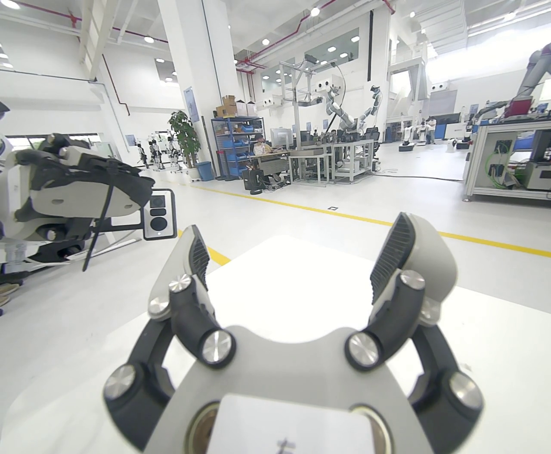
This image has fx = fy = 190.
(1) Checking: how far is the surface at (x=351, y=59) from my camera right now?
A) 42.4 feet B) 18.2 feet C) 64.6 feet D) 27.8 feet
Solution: B) 18.2 feet
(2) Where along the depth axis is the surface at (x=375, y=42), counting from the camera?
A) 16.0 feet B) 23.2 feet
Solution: A) 16.0 feet
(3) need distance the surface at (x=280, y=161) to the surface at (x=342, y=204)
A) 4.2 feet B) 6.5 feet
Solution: B) 6.5 feet
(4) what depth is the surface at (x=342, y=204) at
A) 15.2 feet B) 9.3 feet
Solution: B) 9.3 feet
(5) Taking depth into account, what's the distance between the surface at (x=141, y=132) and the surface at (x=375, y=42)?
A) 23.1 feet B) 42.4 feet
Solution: A) 23.1 feet
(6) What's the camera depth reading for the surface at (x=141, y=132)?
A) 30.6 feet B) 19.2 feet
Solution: B) 19.2 feet
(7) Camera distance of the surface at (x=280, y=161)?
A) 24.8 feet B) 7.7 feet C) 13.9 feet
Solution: C) 13.9 feet
